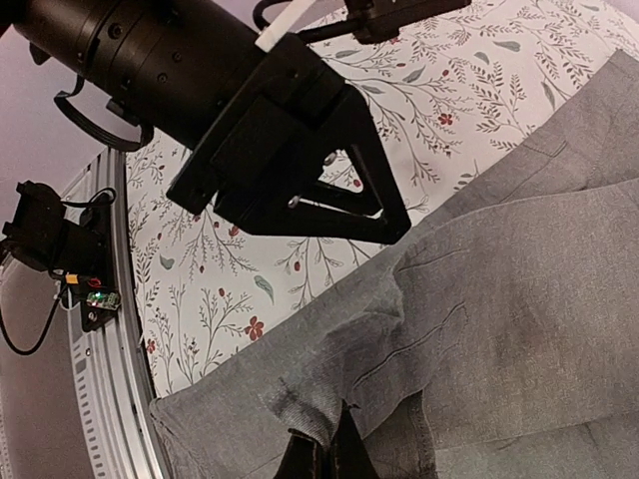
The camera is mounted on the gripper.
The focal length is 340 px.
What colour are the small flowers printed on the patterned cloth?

Red

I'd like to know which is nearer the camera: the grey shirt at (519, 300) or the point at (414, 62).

grey shirt at (519, 300)

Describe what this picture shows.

Black robot arms are working over a grey piece of clothing laid on a pale cloth with a leaf and flower pattern, with a gripper pinching the fabric.

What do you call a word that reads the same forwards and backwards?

A word that reads the same in both directions is called a palindrome.

